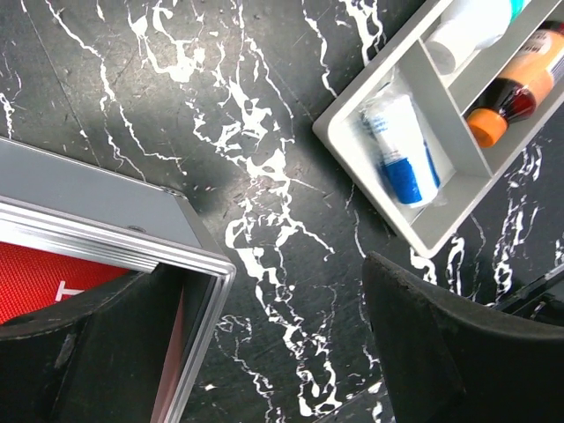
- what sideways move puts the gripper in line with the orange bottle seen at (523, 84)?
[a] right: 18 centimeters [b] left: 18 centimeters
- [a] right: 18 centimeters
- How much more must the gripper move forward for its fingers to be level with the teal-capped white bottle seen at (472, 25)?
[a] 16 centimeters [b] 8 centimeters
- [a] 16 centimeters
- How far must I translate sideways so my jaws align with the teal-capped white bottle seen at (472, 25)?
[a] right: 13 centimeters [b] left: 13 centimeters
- [a] right: 13 centimeters
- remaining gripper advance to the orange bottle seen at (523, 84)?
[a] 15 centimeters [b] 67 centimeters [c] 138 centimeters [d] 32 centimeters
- [a] 15 centimeters
